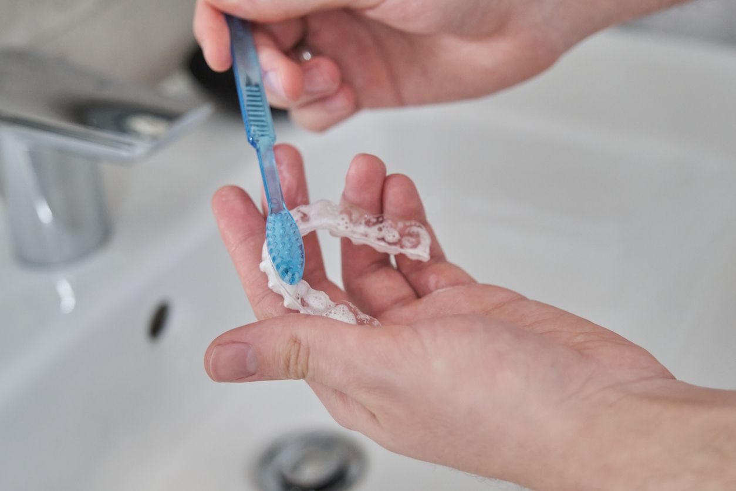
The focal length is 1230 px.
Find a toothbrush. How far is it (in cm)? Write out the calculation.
Pixel: (263, 145)
Endpoints: (235, 17), (292, 282)
Apparent span = sqrt((292 - 235)^2 + (282 - 17)^2) = 271 px
Actual span ≈ 9.9 cm
Depth = focal length * actual span / apparent span = 1230 * 9.9 / 271 = 44.9 cm
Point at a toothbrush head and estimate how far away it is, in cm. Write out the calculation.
Pixel: (284, 246)
Endpoints: (277, 212), (294, 284)
Apparent span = sqrt((294 - 277)^2 + (284 - 212)^2) = 74 px
Actual span ≈ 2.6 cm
Depth = focal length * actual span / apparent span = 1230 * 2.6 / 74 = 43.2 cm
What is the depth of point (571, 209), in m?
0.63
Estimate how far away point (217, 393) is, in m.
0.55
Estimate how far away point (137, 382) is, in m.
0.52
